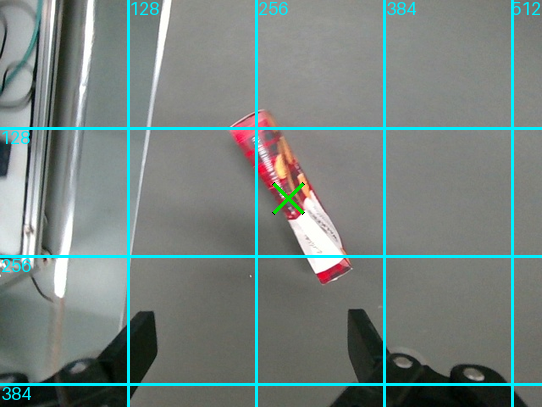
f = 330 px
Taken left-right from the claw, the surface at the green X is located 3.0 centimeters right.
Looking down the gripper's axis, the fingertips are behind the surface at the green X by 20.5 centimeters.
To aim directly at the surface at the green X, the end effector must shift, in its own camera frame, up.
